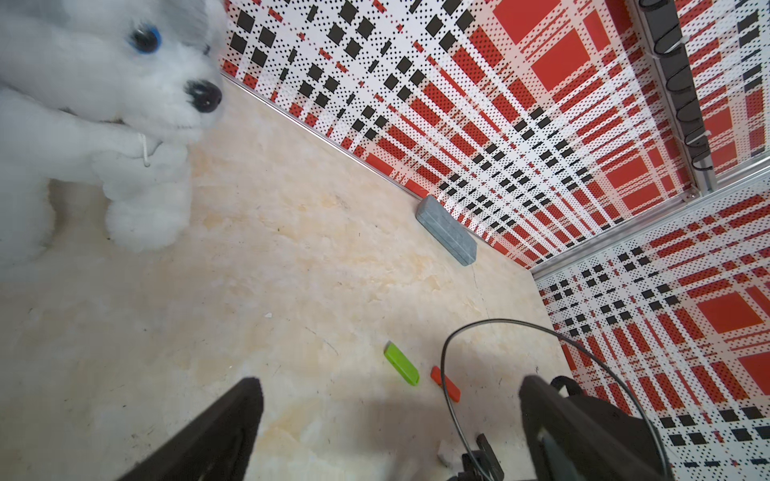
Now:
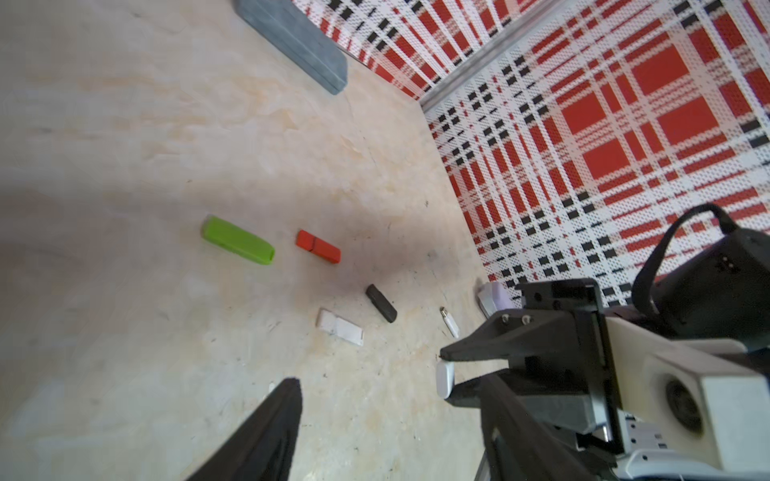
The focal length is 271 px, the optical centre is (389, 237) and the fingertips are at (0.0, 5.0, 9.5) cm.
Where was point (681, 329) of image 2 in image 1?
out of view
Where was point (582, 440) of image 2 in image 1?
out of view
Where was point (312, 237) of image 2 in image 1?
[441, 373]
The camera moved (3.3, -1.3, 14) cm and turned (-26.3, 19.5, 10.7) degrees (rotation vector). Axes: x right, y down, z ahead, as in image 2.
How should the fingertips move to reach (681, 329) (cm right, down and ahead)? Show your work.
In image 1: out of view, so can't triangulate
Depth by eye ≈ 18.0 cm
Right of the camera ≈ 19.5 cm
Down from the camera ≈ 5.7 cm
From the fingertips = (right, down, depth) − fingertips = (19.5, 5.7, 18.0) − (0.0, 5.0, 9.5) = (19.5, 0.7, 8.5) cm
Between the fingers? no
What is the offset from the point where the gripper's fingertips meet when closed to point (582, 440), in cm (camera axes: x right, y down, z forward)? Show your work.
In image 1: out of view, so can't triangulate
Depth by eye ≈ 17.0 cm
Right of the camera ≈ 12.2 cm
Down from the camera ≈ 12.0 cm
From the fingertips = (right, down, depth) − fingertips = (12.2, 12.0, 17.0) − (0.0, 5.0, 9.5) = (12.2, 7.0, 7.5) cm
Between the fingers? no
